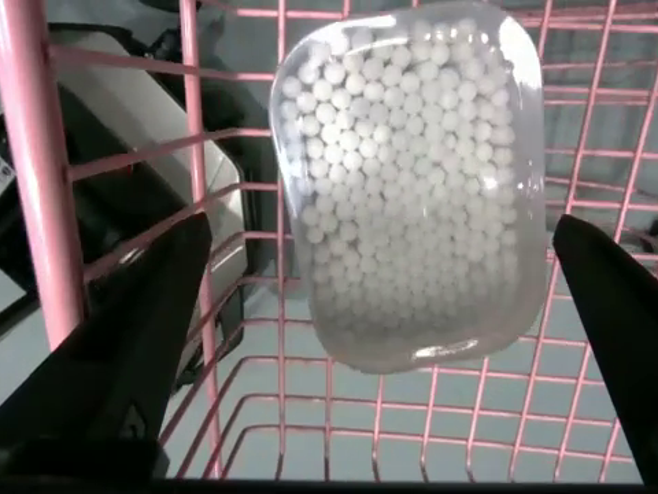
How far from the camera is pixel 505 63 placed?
0.105 m

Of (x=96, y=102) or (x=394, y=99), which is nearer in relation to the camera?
(x=394, y=99)

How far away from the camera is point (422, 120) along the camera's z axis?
0.110 metres

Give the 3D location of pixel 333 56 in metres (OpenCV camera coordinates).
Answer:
(0.001, -0.046, 0.110)

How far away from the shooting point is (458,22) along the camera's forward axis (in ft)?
0.341

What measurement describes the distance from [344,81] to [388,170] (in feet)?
0.080

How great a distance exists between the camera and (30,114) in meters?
0.081

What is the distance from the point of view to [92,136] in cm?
63.0

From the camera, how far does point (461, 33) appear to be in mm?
104

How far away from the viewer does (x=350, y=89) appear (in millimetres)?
111

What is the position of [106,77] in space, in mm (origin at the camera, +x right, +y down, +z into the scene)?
(-289, -220, 591)

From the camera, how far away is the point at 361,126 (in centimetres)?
11.3

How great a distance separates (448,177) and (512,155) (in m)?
0.016

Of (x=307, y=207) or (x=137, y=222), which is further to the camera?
(x=137, y=222)

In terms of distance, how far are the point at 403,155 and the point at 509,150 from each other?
2.6 centimetres

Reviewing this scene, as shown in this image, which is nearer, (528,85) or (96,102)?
(528,85)

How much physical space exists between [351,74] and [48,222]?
2.89 inches

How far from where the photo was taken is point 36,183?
84 millimetres

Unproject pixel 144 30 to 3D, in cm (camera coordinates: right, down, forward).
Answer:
(-30.8, -36.1, 76.0)

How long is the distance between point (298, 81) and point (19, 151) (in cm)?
6.1

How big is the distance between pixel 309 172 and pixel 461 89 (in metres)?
0.043
